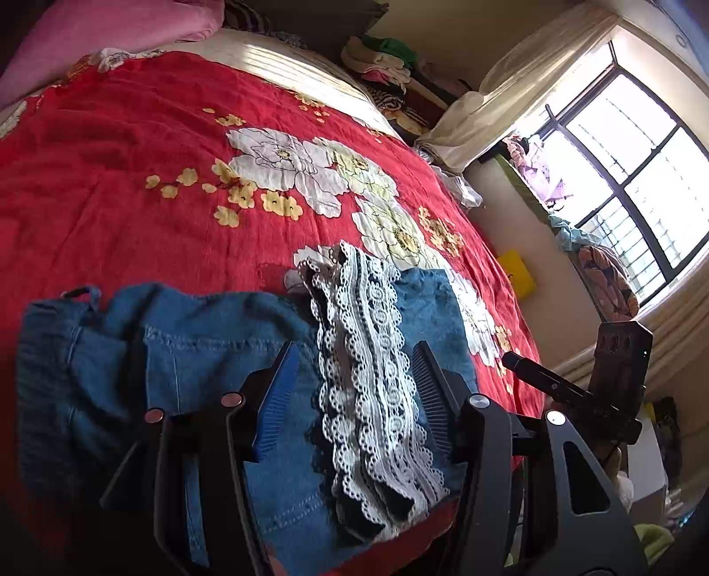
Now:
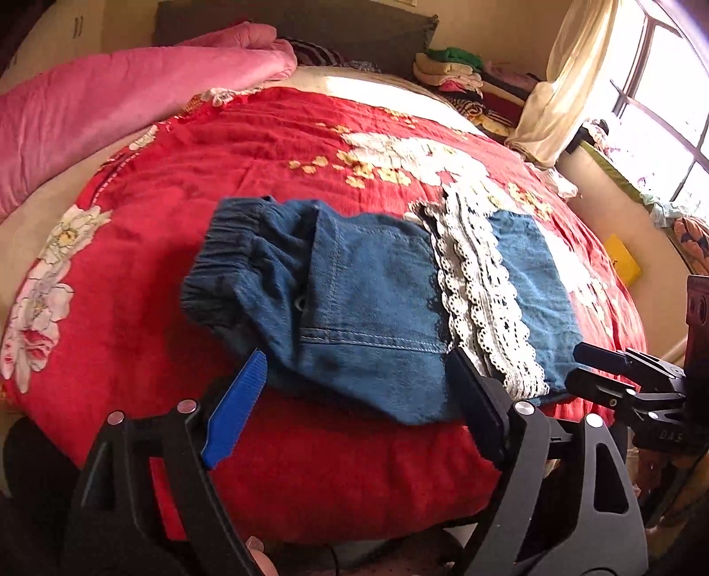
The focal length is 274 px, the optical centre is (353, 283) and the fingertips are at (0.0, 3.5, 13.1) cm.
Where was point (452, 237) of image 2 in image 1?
[343, 326]
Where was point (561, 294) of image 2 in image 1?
[467, 371]
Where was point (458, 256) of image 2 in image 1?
[348, 356]
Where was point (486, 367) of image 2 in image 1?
[377, 495]
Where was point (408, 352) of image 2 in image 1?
[294, 525]
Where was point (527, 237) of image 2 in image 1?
[436, 301]
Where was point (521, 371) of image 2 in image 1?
[413, 488]
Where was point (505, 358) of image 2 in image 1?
[395, 479]
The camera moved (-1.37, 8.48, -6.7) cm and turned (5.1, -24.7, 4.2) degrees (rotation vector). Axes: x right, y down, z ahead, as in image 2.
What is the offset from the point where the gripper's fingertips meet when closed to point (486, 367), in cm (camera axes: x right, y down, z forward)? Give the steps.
In image 1: (377, 495)
Lens distortion: too large to triangulate
Depth ≈ 16.2 cm
Right of the camera ≈ 8.9 cm
Down from the camera ≈ 5.6 cm
From the fingertips = (right, down, depth) − fingertips = (8.9, 5.6, 16.2) − (0.0, 3.5, 13.1) = (8.9, 2.1, 3.1) cm
If I closed now, would that point be between the fingertips? no
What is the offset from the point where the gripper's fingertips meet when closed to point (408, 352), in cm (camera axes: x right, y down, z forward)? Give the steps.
In image 1: (294, 525)
Lens distortion: too large to triangulate
Depth ≈ 15.0 cm
Right of the camera ≈ 3.1 cm
Down from the camera ≈ 4.0 cm
From the fingertips = (right, down, depth) − fingertips = (3.1, 4.0, 15.0) − (0.0, 3.5, 13.1) = (3.1, 0.5, 1.9) cm
If I closed now, would that point be between the fingertips? no
